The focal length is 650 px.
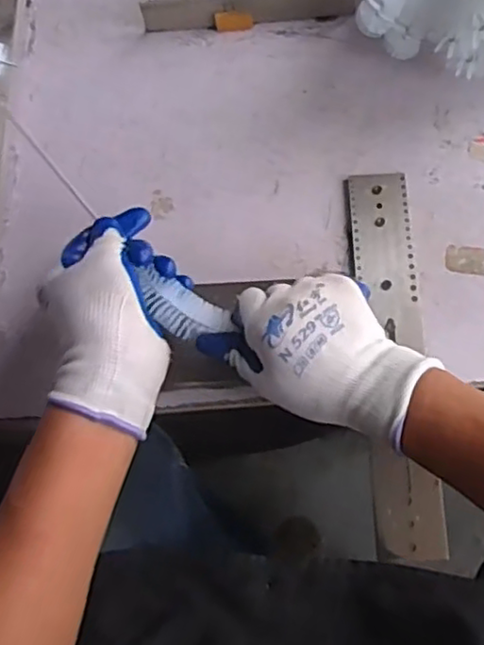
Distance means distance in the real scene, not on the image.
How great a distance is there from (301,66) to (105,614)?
495mm

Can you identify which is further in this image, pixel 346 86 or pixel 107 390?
pixel 346 86

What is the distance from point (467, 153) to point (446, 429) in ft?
0.882

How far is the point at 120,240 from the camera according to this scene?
0.485 m

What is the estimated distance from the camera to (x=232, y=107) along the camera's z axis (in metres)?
0.579

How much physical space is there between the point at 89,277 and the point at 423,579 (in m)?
0.383

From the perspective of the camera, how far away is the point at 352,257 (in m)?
0.530

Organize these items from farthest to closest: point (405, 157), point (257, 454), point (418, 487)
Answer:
point (257, 454) → point (405, 157) → point (418, 487)

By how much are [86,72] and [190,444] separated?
2.201 ft

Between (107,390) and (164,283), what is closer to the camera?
(107,390)

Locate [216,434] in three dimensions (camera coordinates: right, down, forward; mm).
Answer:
(-36, 176, 1126)

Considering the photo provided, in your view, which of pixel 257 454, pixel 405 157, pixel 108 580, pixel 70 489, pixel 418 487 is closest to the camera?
pixel 70 489

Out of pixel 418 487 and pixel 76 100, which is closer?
pixel 418 487

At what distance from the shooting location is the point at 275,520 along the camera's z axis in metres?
1.137

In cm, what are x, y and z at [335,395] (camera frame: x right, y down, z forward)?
(6.4, 4.6, 43.9)

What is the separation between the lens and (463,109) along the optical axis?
1.801 ft

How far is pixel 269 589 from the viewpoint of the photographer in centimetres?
61.5

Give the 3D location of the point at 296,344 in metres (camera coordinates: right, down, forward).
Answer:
(0.038, 0.012, 0.433)

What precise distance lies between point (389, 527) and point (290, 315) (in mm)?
174

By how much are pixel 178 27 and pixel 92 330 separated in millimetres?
328

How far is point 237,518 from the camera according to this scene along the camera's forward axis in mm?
1145

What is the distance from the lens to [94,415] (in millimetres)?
424

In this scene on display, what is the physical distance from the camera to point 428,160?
54.1cm
